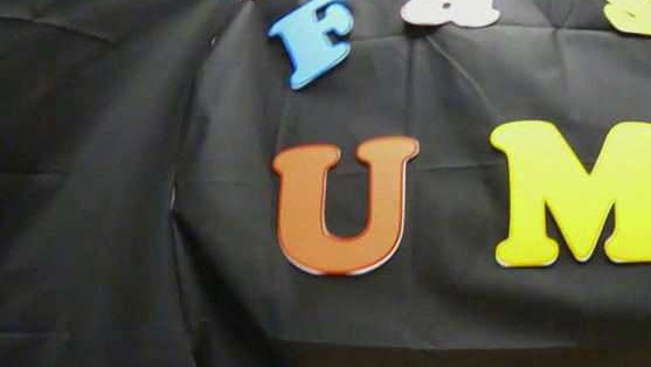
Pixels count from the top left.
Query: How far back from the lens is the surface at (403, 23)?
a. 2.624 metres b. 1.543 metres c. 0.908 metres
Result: c
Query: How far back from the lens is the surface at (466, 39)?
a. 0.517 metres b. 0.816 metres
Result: b
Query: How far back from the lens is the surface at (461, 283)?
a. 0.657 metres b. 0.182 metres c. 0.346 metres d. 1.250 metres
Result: a
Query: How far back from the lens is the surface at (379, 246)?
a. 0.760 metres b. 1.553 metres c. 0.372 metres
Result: a
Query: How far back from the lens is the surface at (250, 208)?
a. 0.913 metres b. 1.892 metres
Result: a
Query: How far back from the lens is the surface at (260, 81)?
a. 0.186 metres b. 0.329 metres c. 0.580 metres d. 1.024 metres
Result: d
